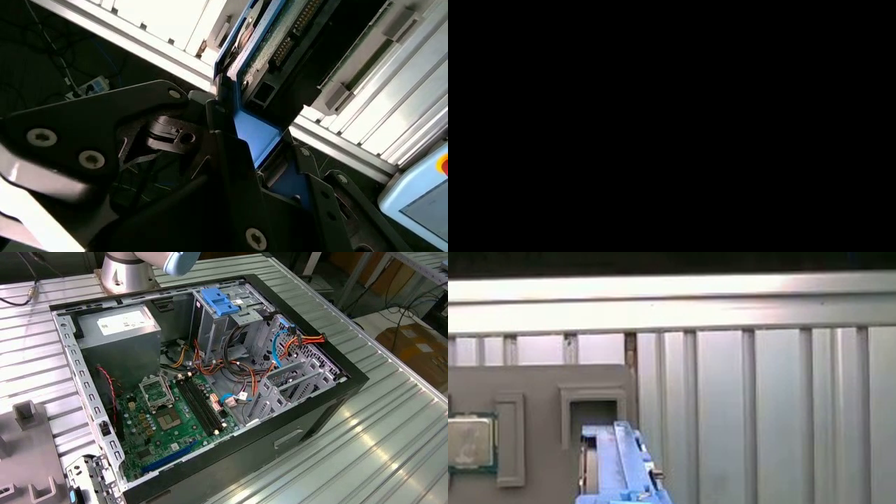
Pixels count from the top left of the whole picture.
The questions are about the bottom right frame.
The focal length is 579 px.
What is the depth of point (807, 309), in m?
0.392
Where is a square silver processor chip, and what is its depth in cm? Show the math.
Position in the image: (467, 444)
Edge pixels: (467, 414), (467, 470)
Size in the image = 470 - 414 = 56 px
True size ~ 3.6 cm
Depth = focal length * true size / size in the image = 579 * 3.6 / 56 = 37.2 cm
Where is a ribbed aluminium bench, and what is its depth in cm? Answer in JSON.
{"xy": [857, 459], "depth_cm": 39.6}
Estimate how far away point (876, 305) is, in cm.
39.4
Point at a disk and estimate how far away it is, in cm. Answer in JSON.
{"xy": [622, 475], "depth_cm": 16.9}
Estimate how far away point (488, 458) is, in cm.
36.2
